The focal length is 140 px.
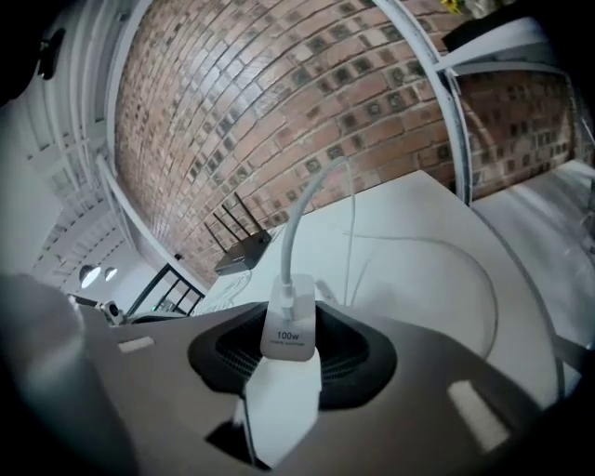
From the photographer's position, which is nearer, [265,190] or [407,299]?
[407,299]

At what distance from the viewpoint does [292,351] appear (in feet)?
0.251

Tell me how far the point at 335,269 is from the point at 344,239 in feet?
0.260

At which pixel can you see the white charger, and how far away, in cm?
[291,329], 8.4 cm

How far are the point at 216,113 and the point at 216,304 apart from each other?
0.653 metres

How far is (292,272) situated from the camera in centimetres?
31.1

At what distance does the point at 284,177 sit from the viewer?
0.469 meters

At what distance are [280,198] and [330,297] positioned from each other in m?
0.415

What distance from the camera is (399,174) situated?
34.3 cm

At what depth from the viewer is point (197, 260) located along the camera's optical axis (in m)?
1.234

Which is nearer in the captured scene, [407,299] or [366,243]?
[407,299]

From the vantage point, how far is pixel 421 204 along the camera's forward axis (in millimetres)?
226

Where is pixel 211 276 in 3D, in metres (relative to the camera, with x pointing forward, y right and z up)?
(1.366, -0.936, -0.476)

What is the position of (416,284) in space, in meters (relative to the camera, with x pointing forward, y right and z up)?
(0.139, 0.153, -0.065)

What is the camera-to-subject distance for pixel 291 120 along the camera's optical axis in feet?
1.129

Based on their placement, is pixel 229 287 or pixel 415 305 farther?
pixel 229 287

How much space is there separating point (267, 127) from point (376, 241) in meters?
0.444

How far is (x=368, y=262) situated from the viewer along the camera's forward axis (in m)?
0.214
